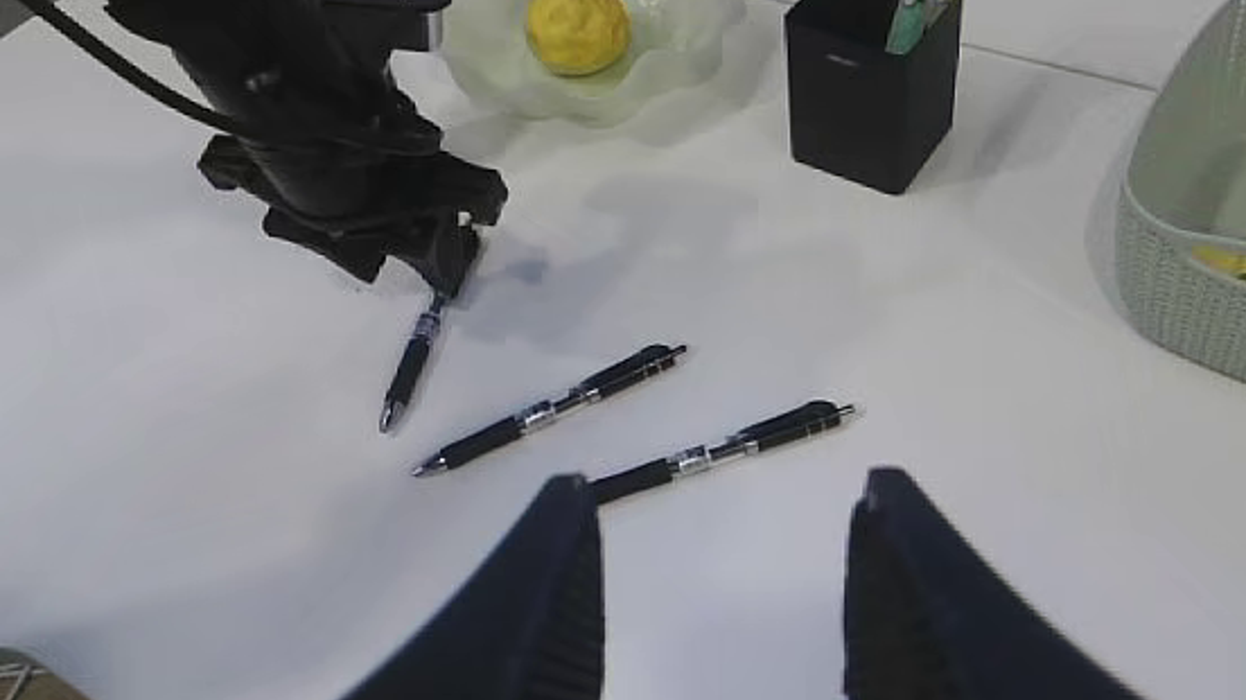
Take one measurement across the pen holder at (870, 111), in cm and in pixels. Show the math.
True size ≈ 10.1 cm
Edges: (788, 64), (956, 81)
Apparent size = √((956 − 788)² + (81 − 64)²) = 169 px
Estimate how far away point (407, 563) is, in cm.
51.2
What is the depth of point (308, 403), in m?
0.581
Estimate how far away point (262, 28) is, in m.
0.413
